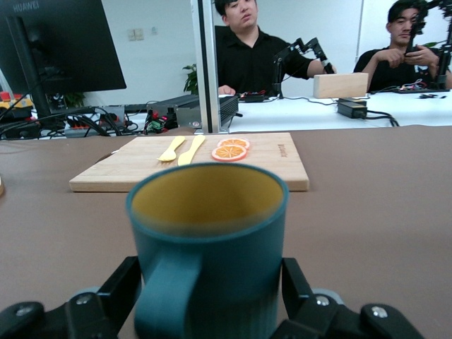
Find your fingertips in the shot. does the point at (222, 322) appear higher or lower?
lower
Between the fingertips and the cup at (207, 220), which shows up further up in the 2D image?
the cup at (207, 220)
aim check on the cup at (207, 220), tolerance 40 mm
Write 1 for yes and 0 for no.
1
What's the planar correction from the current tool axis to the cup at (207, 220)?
3 mm to the left, 30 mm up
